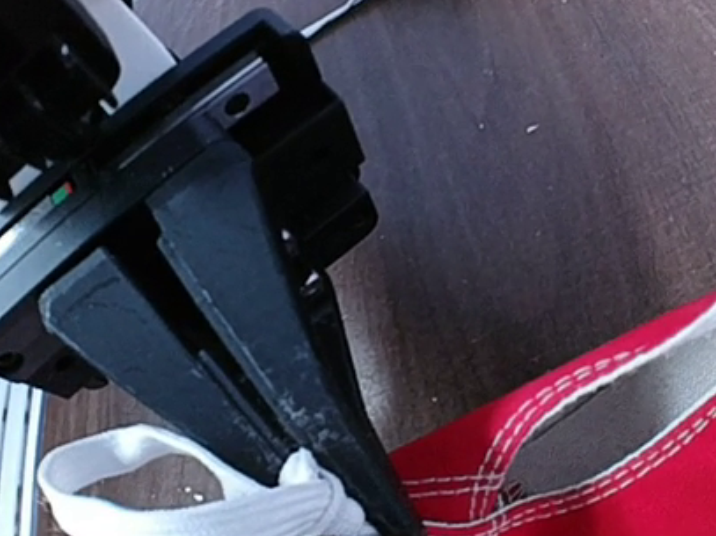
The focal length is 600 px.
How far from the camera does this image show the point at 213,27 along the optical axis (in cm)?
39.3

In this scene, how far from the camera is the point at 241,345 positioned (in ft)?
0.325

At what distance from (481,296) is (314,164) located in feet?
0.270

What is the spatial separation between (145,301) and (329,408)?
1.48 inches

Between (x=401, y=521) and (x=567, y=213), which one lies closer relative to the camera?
(x=401, y=521)

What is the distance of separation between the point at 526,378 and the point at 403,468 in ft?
0.229

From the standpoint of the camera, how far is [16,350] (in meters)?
0.112

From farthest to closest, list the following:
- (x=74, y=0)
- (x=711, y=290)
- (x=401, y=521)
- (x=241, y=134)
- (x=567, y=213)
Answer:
(x=567, y=213) → (x=711, y=290) → (x=241, y=134) → (x=401, y=521) → (x=74, y=0)

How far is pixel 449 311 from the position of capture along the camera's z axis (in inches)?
7.86

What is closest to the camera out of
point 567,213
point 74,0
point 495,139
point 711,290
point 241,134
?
point 74,0

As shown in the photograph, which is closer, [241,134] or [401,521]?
[401,521]

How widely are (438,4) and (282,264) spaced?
0.223m

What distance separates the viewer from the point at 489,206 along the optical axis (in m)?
0.209

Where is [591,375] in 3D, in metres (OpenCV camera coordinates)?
(0.043, 0.020, 0.104)

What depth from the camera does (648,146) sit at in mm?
185

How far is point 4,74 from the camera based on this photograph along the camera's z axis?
0.062 meters

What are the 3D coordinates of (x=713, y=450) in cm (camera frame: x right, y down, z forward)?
(6.8, 3.6, 9.7)

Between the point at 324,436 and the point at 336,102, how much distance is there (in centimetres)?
7.5

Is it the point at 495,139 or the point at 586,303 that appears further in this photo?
the point at 495,139

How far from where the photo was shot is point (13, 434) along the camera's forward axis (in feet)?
1.006

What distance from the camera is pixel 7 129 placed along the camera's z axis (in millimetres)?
70

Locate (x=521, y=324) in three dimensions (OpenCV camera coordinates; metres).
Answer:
(0.052, 0.018, 0.184)
